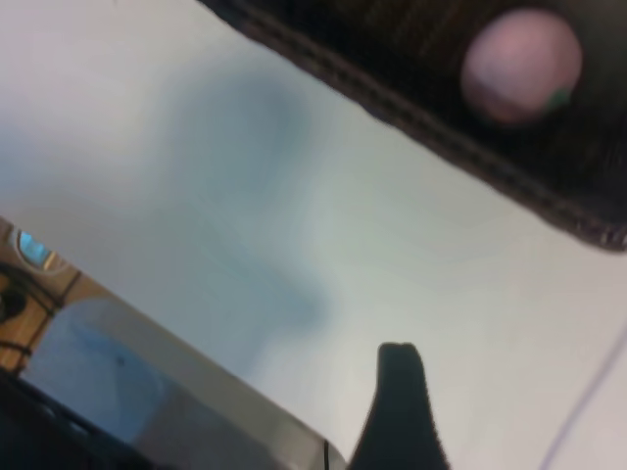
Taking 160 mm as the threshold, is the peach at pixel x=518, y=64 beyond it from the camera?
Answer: Yes.
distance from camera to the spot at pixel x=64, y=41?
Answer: About 442 mm.
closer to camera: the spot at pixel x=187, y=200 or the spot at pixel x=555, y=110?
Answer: The spot at pixel x=555, y=110.
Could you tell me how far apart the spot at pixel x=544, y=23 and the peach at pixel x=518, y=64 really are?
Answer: About 24 mm.
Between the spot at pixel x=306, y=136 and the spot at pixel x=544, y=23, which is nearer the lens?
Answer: The spot at pixel x=544, y=23.
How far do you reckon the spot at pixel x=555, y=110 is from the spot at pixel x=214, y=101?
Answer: About 252 mm.
